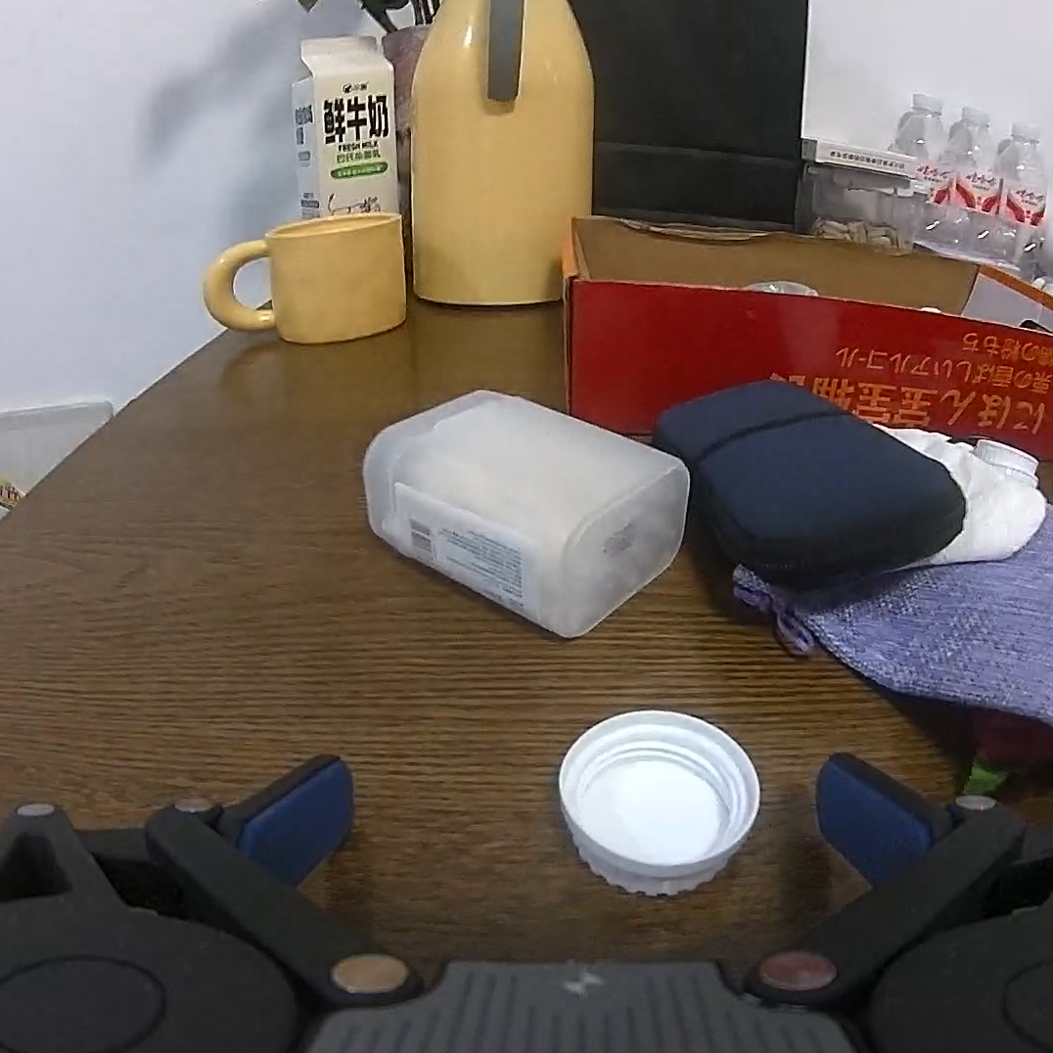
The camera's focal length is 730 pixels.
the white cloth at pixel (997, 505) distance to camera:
20.3 cm.
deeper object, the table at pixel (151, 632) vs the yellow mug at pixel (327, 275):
The yellow mug.
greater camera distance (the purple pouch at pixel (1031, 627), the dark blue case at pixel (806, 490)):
The dark blue case.
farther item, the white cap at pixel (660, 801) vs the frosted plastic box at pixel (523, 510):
The frosted plastic box.
